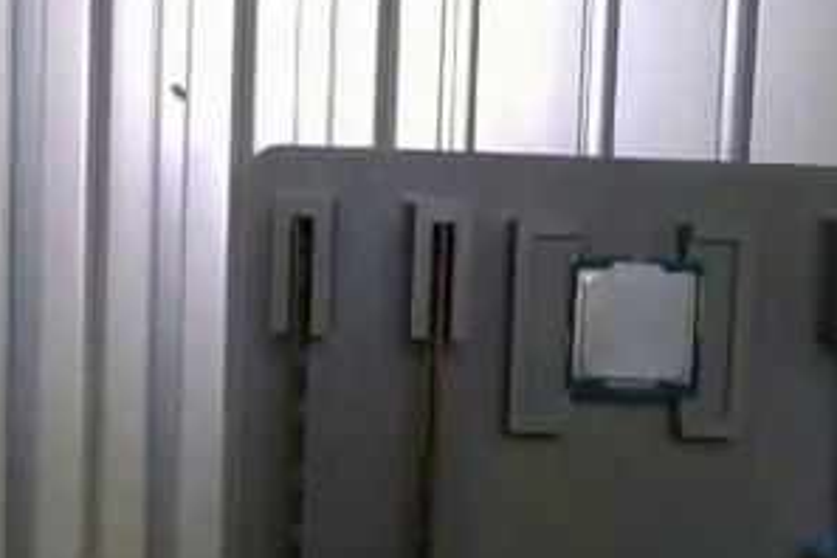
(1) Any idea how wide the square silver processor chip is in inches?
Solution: 1.3 in
